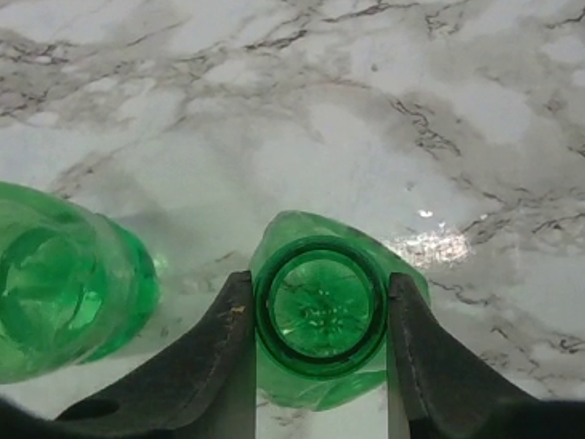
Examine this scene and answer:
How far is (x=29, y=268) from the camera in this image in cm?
16.8

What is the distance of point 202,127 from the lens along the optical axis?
11.78 inches

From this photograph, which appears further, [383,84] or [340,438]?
[383,84]

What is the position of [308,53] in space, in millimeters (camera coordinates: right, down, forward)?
(8, -80, 304)

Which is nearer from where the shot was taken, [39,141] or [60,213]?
[60,213]

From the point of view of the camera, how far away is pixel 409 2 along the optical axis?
307 millimetres

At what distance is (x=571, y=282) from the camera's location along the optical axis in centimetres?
28.9

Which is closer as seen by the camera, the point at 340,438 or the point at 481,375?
the point at 481,375

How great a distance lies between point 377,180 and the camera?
296 millimetres

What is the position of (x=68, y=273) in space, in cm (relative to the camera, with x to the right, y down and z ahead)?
(-6.2, 1.5, 18.1)

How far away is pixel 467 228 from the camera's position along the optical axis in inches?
11.51

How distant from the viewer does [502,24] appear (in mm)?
306

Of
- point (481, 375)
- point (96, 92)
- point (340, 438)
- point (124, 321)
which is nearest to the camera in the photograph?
point (481, 375)

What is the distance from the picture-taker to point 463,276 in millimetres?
289

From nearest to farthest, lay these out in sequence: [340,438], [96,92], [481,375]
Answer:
[481,375]
[340,438]
[96,92]

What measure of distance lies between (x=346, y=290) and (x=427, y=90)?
0.180m

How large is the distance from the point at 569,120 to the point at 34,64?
258 mm

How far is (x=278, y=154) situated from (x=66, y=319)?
14.0 centimetres

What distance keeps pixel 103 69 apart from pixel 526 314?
23.0 centimetres

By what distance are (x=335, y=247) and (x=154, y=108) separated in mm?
177

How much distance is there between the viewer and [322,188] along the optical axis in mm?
295

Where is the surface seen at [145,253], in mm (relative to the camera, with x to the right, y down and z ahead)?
(-62, 15, 275)
